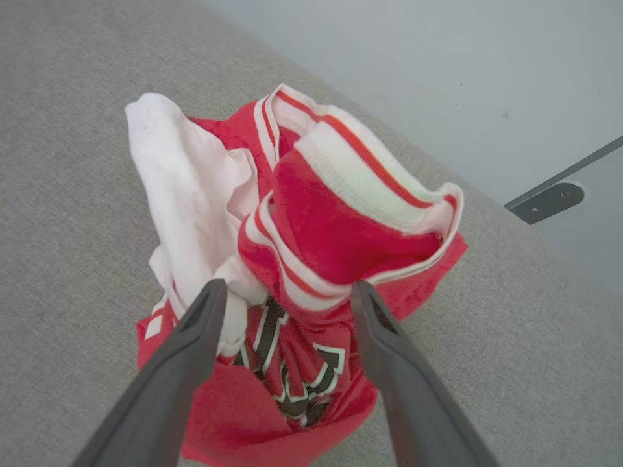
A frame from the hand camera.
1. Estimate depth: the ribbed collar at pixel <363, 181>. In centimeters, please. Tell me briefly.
11cm from the camera.
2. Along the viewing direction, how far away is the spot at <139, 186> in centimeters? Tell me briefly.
Roughly 20cm from the viewpoint.
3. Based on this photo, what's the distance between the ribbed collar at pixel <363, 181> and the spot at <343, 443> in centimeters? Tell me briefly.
Roughly 16cm.
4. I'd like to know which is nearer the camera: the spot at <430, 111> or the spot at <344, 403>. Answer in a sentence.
The spot at <344, 403> is closest.
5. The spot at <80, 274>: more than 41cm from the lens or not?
no
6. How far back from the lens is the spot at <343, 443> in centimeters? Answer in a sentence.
It's 19cm away.
